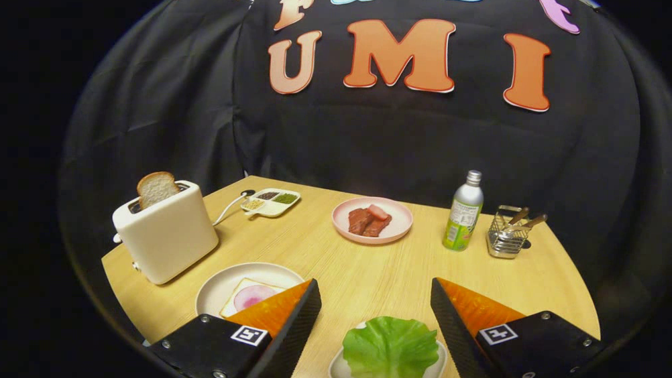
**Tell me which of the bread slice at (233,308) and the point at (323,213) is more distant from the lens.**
point at (323,213)

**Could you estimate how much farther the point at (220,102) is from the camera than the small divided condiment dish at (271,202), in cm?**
33.6

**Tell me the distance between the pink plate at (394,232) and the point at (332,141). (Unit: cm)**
49.5

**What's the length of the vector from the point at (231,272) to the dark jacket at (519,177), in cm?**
Not in the image.

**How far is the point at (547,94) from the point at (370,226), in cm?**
67.4

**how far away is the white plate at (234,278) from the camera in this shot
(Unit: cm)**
32.6

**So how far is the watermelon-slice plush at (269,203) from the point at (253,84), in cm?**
Not in the image.

